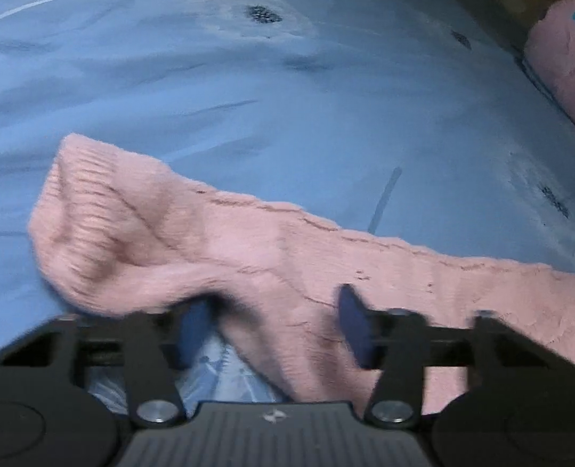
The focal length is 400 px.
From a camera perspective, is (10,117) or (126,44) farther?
(126,44)

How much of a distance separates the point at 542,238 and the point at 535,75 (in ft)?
1.956

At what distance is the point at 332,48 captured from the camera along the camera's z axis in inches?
15.16

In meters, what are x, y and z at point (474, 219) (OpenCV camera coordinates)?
(0.158, -0.010, 0.311)

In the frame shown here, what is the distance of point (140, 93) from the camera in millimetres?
235

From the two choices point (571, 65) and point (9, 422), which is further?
point (571, 65)

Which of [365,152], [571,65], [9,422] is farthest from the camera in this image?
[571,65]

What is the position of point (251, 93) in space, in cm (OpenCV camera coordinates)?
(-2.7, -10.6, 28.7)

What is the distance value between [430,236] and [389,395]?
0.227m

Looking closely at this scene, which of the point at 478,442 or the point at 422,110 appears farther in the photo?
the point at 422,110

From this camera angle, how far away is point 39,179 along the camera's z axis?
164mm

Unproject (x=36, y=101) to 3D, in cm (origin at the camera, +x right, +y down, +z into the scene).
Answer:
(-14.3, -7.2, 18.4)

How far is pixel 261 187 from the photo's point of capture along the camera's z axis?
9.34 inches

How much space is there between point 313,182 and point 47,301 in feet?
0.578

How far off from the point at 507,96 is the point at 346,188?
466mm

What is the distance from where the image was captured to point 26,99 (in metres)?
0.181

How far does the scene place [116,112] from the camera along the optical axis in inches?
8.52

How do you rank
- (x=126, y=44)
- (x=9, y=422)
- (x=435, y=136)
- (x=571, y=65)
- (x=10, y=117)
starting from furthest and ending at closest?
1. (x=571, y=65)
2. (x=435, y=136)
3. (x=126, y=44)
4. (x=10, y=117)
5. (x=9, y=422)

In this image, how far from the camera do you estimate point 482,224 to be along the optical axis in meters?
0.311

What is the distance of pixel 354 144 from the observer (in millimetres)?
303

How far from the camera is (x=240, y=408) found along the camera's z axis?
6.4 cm

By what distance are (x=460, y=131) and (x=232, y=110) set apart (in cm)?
26.0

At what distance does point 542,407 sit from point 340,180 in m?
0.227
